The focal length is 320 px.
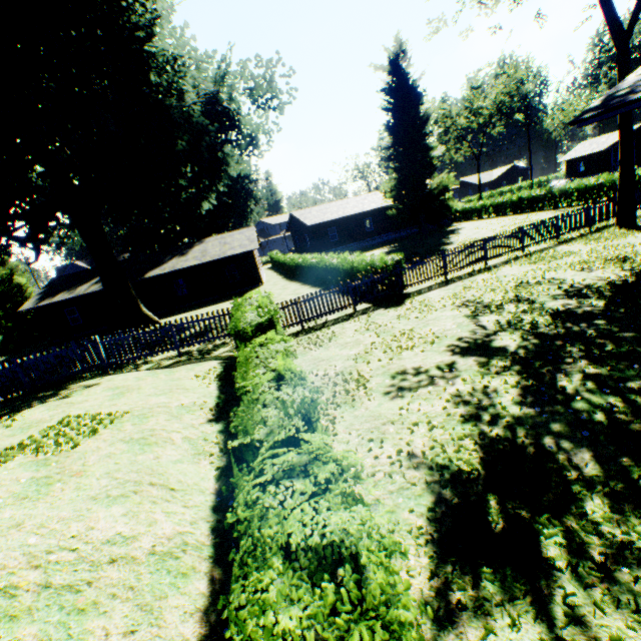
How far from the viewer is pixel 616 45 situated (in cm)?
1492

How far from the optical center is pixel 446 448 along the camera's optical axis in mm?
5234

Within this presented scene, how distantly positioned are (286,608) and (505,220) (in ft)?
123

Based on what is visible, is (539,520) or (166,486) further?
(166,486)

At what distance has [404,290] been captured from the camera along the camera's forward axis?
15656 millimetres

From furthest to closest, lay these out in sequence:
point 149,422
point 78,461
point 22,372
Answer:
1. point 22,372
2. point 149,422
3. point 78,461

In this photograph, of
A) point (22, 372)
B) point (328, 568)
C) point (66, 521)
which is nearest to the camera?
point (328, 568)

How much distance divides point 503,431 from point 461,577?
2.56 meters

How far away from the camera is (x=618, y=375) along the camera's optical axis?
5.88 meters

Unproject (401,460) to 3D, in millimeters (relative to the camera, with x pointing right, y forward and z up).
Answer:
(1301, 5172, -2255)

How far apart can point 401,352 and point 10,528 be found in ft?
26.8

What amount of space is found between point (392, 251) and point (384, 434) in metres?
27.4

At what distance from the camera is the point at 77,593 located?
3.43 m

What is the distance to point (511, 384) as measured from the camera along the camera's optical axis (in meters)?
6.43

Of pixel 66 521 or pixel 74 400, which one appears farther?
pixel 74 400

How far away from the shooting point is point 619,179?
1614 cm

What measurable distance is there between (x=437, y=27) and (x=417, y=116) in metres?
16.4

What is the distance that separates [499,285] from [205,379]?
11.4 m

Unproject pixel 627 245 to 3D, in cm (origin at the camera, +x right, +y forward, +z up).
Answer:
(1276, 1332, 310)

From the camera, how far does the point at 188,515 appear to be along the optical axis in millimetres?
4707

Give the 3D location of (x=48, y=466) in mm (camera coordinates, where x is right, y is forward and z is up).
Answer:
(-4511, 5316, -2417)

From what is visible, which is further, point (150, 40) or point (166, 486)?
point (150, 40)

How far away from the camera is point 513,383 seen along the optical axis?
6.45 metres
